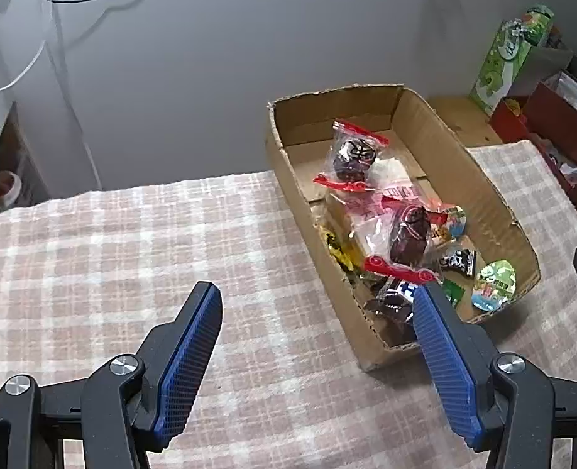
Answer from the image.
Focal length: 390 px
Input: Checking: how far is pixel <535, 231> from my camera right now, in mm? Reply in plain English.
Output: In this image, the depth of pixel <535, 231> is roughly 377 millimetres.
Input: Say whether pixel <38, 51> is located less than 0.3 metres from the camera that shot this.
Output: no
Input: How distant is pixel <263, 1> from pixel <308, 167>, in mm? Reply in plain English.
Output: A string stretched from pixel <308, 167> to pixel <263, 1> would measure 408 millimetres.
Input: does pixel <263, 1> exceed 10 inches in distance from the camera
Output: yes
